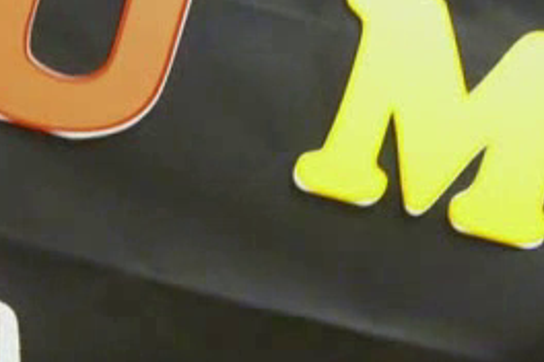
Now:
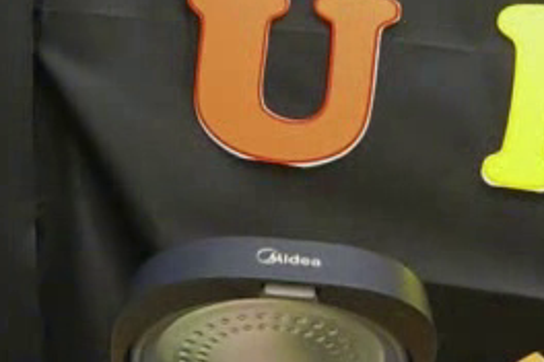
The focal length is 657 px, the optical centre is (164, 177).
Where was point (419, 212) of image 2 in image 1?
[208, 211]
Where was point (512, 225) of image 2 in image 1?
[320, 239]
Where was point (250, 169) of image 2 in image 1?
[1, 132]
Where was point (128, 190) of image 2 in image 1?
out of view
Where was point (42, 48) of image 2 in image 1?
out of view
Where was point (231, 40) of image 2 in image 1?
out of view
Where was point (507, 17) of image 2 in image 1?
out of view
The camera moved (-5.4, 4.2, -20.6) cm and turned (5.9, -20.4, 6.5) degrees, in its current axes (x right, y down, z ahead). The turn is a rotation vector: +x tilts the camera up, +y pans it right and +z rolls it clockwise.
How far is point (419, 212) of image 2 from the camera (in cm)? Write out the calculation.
Match in image 1: (208, 211)
Lens distortion: too large to triangulate
Depth ≈ 86.6 cm
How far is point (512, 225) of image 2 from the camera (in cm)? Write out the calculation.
Match in image 1: (320, 239)
Lens distortion: too large to triangulate
Depth ≈ 81.9 cm
